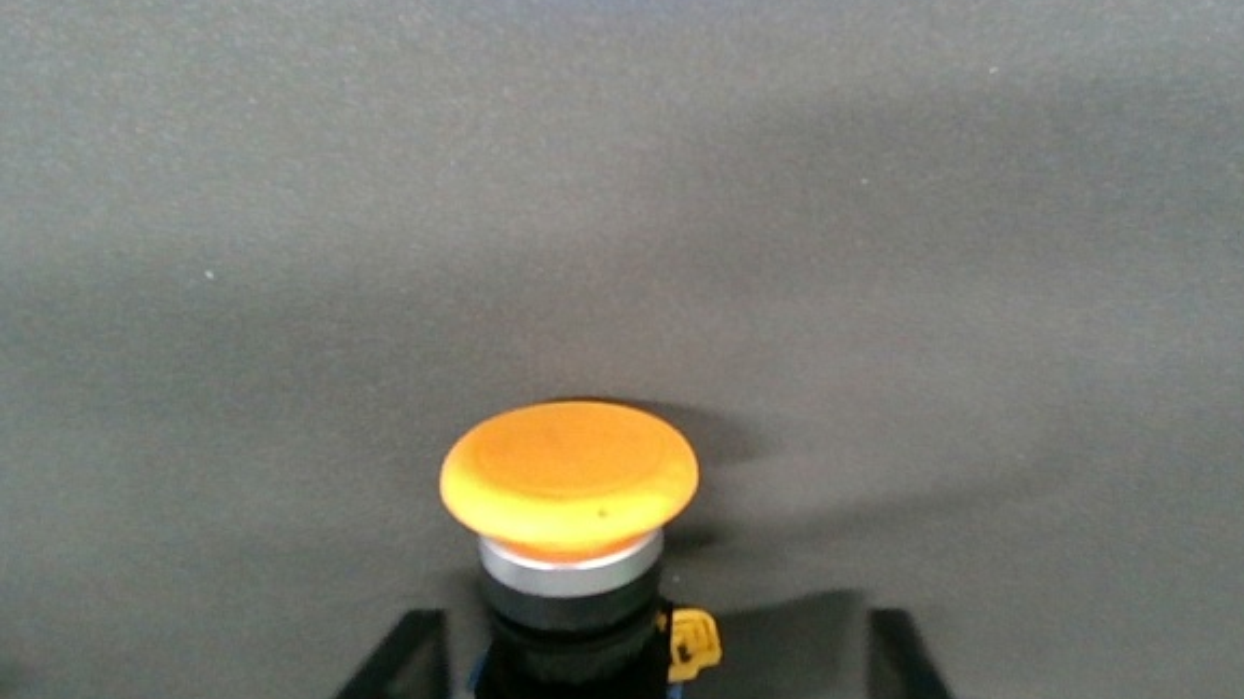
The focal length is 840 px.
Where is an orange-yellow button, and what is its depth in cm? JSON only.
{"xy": [553, 480], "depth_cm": 12.9}
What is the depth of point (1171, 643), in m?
0.17
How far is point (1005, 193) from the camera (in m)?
0.14
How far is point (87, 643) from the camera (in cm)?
16.6
